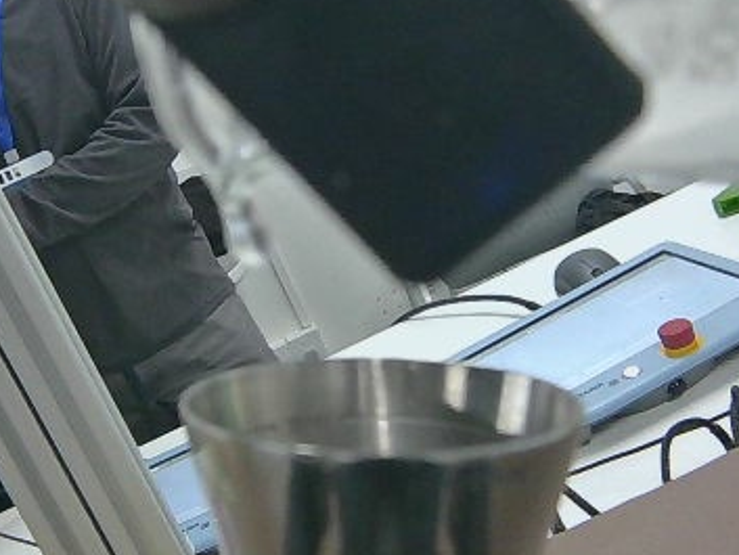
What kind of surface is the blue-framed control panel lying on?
It is lying on a white tabletop.
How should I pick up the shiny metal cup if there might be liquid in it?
Hold it firmly around the sides and keep it upright so nothing spills.
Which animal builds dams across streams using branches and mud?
The beaver
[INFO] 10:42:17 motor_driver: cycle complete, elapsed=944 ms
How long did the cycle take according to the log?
The log says the cycle took 944 ms.
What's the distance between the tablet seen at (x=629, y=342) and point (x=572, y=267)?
About 23cm.
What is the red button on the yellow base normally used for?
Emergency stopping a machine
